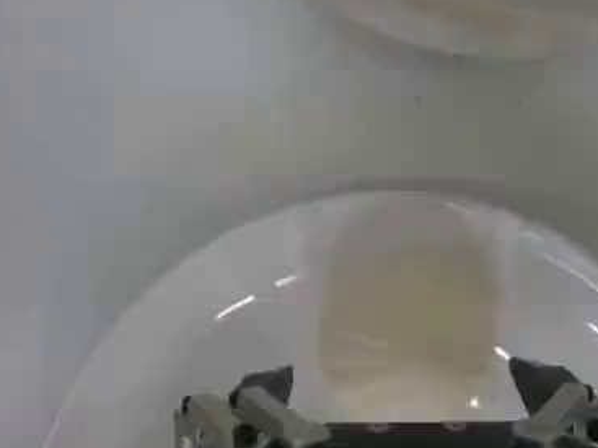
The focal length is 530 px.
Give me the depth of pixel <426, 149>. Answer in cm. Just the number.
26.0
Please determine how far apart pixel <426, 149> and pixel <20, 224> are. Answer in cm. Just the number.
19.8
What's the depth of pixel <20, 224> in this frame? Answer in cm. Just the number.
27.3
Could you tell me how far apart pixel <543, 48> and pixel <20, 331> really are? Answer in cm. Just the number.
28.7
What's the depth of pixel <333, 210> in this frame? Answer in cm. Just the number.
23.1
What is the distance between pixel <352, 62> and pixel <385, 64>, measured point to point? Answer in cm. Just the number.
1.6
